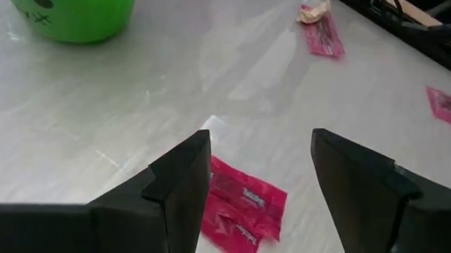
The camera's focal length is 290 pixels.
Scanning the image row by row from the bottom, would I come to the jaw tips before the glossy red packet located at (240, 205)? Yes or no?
No.
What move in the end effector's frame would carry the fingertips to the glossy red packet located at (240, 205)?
Left: 0.2 inches, then down: 5.1 inches, then forward: 4.6 inches.
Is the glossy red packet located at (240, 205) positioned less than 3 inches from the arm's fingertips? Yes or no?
No.
